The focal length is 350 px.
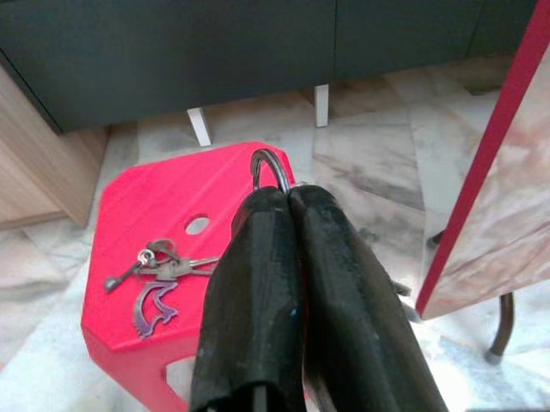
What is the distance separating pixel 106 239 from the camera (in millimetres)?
420

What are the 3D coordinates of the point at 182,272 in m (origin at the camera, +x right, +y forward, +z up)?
(-0.095, 0.360, -0.071)

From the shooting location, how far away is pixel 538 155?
0.916 feet

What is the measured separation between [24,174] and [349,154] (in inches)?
34.30

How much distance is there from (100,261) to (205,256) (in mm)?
127

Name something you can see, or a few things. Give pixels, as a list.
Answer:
- thin metal ring (267, 165)

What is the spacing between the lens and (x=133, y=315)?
344 mm

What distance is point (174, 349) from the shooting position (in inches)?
13.55

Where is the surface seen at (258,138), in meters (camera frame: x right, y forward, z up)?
(-0.054, 1.174, 0.221)

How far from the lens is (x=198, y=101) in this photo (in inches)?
37.12

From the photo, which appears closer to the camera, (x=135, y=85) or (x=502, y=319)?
(x=502, y=319)

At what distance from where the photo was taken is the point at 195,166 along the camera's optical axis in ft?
1.569

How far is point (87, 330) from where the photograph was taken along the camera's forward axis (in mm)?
348

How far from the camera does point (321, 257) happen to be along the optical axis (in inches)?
2.48

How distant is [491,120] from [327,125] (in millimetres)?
936

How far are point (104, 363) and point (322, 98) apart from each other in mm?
933

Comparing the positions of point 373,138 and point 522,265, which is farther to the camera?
point 373,138

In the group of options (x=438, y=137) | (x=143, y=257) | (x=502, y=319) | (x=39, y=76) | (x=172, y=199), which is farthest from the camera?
(x=438, y=137)
